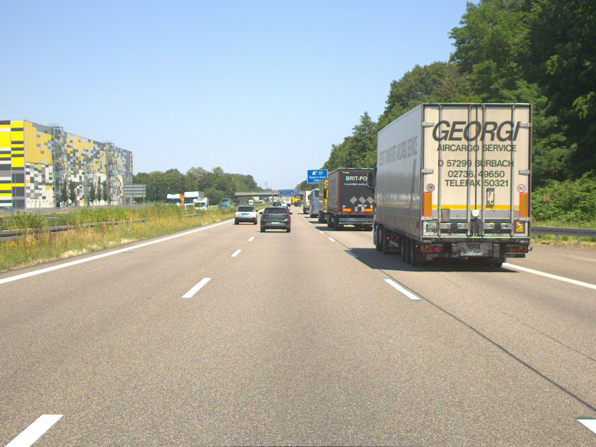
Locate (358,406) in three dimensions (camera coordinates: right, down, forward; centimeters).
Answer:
(45, 136, 953)

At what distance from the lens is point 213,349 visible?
44.1 ft

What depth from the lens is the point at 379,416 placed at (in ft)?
29.7

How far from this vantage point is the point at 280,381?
1097 centimetres

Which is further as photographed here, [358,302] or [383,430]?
[358,302]

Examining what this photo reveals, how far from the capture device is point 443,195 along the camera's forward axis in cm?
2867

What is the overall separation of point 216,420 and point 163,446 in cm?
107

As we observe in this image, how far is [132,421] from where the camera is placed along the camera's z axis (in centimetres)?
886

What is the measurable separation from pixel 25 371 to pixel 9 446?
3638 millimetres

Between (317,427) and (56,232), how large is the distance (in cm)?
3064

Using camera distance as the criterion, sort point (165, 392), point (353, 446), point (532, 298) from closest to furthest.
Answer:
point (353, 446), point (165, 392), point (532, 298)

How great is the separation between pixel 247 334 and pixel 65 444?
692cm

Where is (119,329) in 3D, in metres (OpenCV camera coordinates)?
(-2.13, 1.25, 15.25)

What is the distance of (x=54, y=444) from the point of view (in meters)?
8.05

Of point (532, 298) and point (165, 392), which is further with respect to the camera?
point (532, 298)

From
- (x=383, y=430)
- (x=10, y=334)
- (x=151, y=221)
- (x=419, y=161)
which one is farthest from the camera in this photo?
(x=151, y=221)

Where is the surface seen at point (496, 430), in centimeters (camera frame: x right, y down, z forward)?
(135, 139, 867)

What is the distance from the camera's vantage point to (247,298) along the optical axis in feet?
66.7

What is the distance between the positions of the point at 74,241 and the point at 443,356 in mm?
31497

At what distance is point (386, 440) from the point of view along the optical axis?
324 inches

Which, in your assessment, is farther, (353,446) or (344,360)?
(344,360)

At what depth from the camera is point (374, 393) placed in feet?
33.6

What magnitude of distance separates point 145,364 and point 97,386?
1363mm
